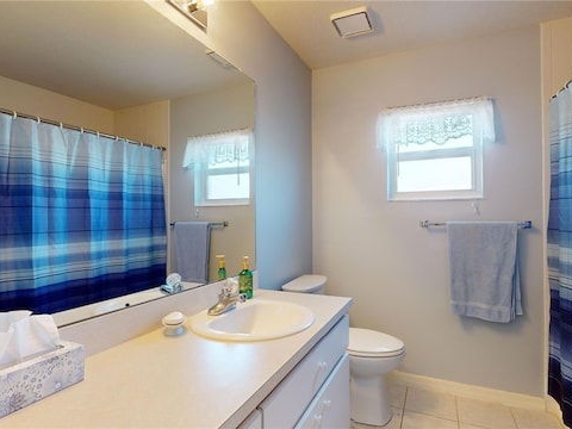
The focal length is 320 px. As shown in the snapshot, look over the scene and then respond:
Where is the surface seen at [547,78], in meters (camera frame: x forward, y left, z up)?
(1.80, -1.53, 0.80)

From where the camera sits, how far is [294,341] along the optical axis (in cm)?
97

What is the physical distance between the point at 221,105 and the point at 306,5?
2.51 feet

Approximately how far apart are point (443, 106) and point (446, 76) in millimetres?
211

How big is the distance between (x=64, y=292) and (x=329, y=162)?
1.86 m

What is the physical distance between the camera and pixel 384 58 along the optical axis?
7.25 feet

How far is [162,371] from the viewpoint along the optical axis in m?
0.81

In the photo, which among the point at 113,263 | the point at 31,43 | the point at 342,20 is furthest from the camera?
the point at 342,20

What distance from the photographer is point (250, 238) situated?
1.69 meters

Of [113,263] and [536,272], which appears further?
[536,272]

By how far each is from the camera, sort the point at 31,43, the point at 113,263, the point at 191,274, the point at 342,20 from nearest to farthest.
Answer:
the point at 31,43
the point at 113,263
the point at 191,274
the point at 342,20

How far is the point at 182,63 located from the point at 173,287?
35.2 inches

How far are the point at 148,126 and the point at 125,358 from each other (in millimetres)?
746

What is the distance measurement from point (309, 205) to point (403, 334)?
1.12 m

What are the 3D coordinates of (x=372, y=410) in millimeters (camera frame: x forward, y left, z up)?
(1764, -486, -1093)

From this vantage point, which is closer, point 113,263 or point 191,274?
point 113,263

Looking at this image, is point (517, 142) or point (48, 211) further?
point (517, 142)

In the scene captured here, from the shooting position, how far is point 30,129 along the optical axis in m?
0.82

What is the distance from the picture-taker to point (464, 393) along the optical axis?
6.55ft

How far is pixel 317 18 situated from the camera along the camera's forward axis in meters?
1.82

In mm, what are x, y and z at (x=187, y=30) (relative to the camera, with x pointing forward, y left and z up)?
(1297, 388, 734)

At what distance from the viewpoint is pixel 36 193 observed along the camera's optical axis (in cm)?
84

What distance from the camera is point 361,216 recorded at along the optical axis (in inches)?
89.9
